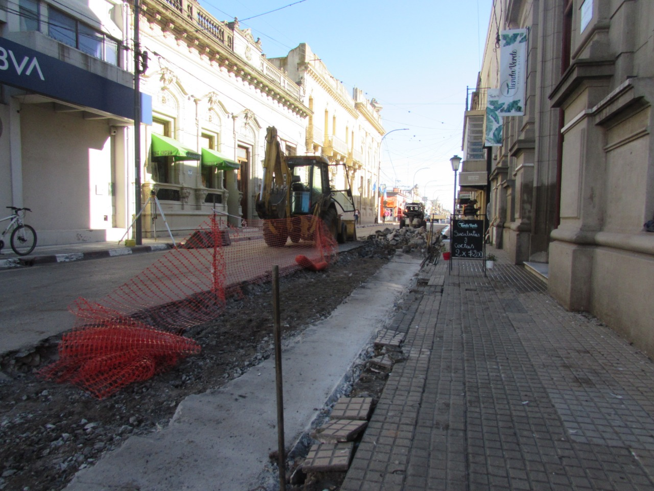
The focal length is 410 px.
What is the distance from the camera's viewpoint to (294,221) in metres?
12.0

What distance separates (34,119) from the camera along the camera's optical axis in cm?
1176

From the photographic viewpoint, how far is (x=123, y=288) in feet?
21.3

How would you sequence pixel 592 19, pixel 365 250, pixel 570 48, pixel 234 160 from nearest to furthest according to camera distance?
pixel 592 19 < pixel 570 48 < pixel 365 250 < pixel 234 160

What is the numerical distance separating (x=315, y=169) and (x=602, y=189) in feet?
29.2

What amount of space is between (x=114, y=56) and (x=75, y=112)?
267 cm

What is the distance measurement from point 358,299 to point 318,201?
6.44m

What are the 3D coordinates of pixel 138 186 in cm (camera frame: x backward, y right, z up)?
(-1292, -594, 187)

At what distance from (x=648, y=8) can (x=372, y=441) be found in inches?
196

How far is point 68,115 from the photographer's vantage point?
12734 millimetres

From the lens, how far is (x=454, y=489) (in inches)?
78.7

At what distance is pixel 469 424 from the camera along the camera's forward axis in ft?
8.42

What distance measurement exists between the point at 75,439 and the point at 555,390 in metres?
3.29

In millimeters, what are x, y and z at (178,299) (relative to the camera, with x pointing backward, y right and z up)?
(-5703, -2064, -751)

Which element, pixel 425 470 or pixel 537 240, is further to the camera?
pixel 537 240

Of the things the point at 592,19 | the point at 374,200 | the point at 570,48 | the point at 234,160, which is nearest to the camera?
the point at 592,19

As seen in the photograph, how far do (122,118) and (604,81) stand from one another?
44.0 ft

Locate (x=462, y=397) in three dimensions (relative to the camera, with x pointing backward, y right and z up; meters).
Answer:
(-2.94, 0.97, -1.09)

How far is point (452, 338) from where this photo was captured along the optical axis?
14.1 ft

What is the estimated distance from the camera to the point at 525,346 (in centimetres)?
401

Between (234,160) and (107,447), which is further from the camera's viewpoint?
(234,160)

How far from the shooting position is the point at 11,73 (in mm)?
9742

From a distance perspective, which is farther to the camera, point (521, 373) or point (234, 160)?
point (234, 160)
